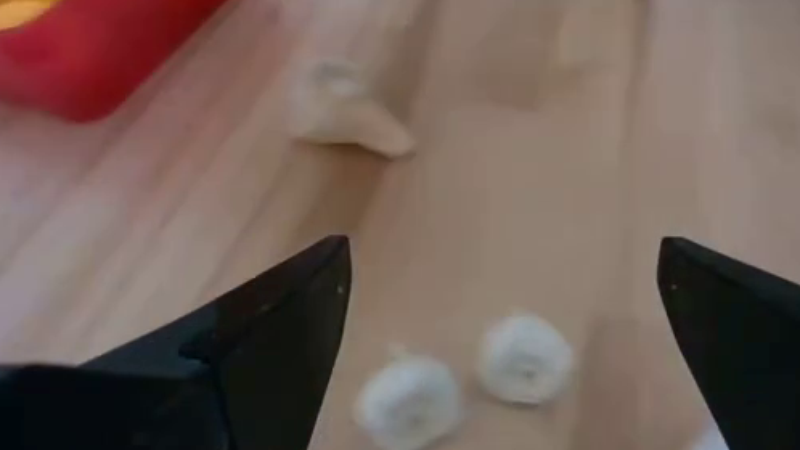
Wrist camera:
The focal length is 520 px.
Input: How wide is the whitish garlic bulb seen at (527, 359) where the fingers would close on it, in millimetres? A rough figure will do. Say it as you would aloud.
Output: Thirty-five millimetres
Input: So how far away from us is the whitish garlic bulb seen at (527, 359) in this picture, in millimetres? A rough figure will do. Say it as you would aloud.
Output: One hundred ninety-six millimetres
